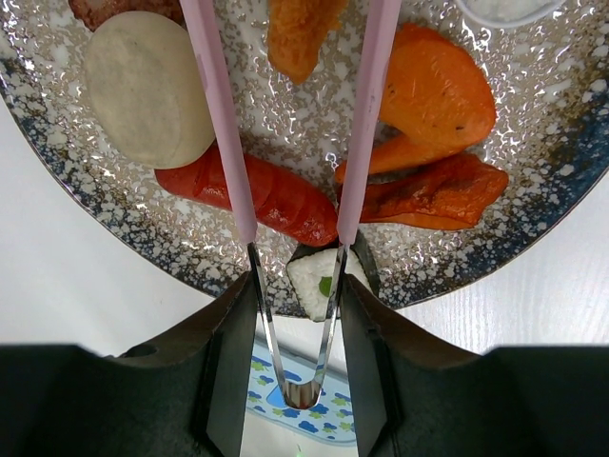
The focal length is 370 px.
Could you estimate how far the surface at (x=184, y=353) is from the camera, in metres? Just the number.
0.068
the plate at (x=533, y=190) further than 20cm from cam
nope
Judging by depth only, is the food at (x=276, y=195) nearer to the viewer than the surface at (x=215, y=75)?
nope
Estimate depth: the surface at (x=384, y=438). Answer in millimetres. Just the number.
73
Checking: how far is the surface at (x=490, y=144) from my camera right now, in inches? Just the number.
6.3
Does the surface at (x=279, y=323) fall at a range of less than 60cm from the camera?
yep
